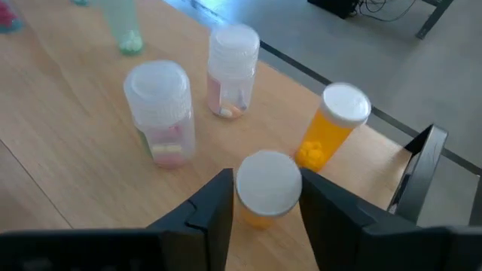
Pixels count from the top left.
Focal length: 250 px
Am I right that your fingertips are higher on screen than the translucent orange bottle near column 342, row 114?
No.
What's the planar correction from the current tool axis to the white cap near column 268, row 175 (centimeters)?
Left 0.2 cm, up 0.8 cm.
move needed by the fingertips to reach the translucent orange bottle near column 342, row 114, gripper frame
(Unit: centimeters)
Right 3.9 cm, up 2.2 cm, forward 2.5 cm.
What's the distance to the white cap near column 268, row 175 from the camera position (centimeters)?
About 9.5 cm.
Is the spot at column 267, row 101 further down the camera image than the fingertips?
No.
